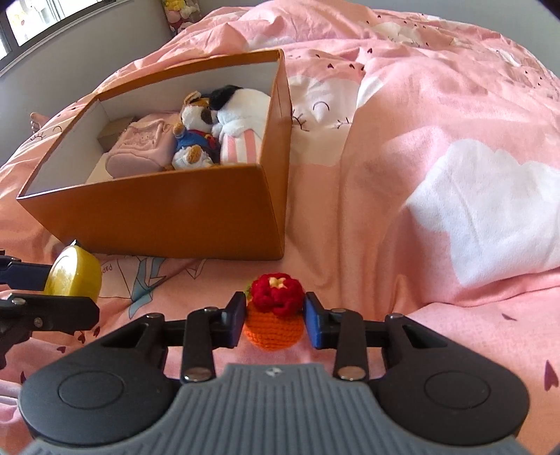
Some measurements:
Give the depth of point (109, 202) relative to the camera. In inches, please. Roughly 7 inches from the viewpoint.
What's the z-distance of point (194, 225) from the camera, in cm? Maybe 20 centimeters.
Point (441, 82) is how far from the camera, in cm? Roughly 21 centimeters from the viewpoint.
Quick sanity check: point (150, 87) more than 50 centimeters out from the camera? No.
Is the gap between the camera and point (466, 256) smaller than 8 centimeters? No.
